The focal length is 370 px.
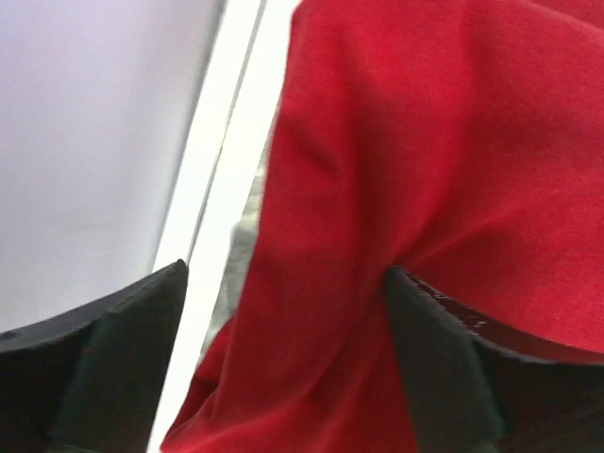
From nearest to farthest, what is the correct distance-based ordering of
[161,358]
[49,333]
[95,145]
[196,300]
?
[49,333] → [161,358] → [95,145] → [196,300]

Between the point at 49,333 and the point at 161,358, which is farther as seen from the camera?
the point at 161,358

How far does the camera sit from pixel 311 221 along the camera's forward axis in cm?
13.5

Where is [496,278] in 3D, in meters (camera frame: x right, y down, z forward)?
(0.070, 0.018, 0.131)

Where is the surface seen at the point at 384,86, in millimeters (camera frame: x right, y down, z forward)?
(29, -50, 129)

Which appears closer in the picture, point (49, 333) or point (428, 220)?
point (49, 333)

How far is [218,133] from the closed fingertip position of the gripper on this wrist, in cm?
7.2

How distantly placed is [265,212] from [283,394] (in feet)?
0.227

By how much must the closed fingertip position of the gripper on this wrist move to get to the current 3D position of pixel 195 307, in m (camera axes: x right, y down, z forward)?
(-0.045, 0.020, 0.028)

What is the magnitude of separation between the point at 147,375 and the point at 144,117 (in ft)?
0.374

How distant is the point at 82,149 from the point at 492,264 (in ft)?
0.520

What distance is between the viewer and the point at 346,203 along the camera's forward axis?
0.445ft

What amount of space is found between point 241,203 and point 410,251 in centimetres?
7.7

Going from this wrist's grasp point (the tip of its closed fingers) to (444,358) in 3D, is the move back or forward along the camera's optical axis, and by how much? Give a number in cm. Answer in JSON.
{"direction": "back", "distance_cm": 5.9}

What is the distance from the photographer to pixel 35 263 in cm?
13.8

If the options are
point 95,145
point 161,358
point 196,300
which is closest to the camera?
point 161,358

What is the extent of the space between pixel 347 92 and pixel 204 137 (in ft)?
0.251

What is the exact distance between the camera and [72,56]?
0.126 m

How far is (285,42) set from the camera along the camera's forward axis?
157mm

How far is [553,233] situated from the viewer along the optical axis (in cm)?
12.9

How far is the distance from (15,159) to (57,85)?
2.8 cm

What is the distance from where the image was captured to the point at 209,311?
0.176 meters

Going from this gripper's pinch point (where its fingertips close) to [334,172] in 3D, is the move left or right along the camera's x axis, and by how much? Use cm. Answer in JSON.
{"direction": "right", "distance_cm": 1.8}

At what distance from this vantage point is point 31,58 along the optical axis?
116 millimetres

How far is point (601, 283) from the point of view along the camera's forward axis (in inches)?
5.12

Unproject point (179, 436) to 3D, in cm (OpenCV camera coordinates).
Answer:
(-4.9, 8.4, 14.8)

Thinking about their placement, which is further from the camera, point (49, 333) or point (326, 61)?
point (326, 61)
